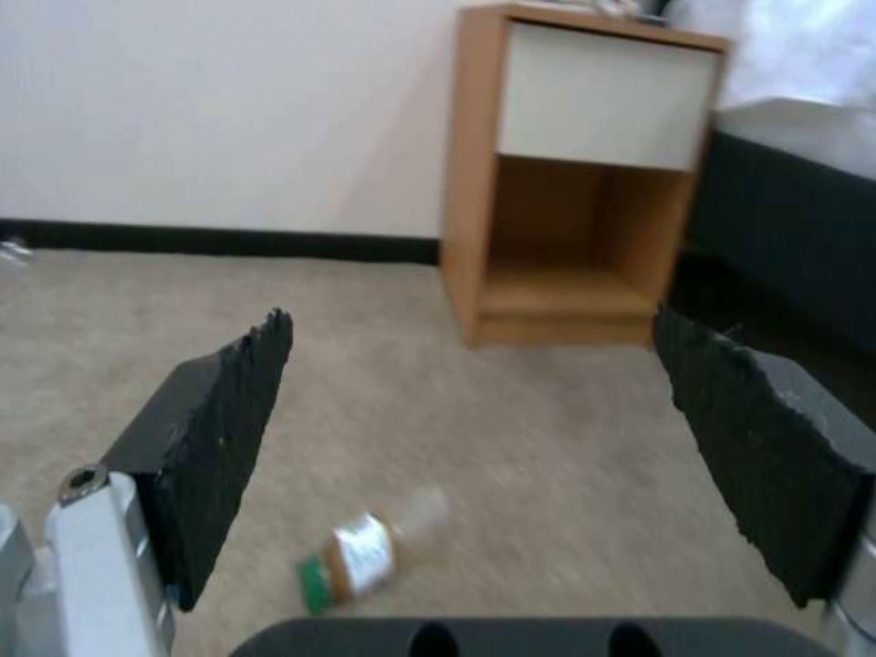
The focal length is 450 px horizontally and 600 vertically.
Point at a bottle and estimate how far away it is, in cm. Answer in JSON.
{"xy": [375, 546], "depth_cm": 44.0}
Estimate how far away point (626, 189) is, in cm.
95.7
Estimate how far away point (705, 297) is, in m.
1.084
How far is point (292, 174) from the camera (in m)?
0.968
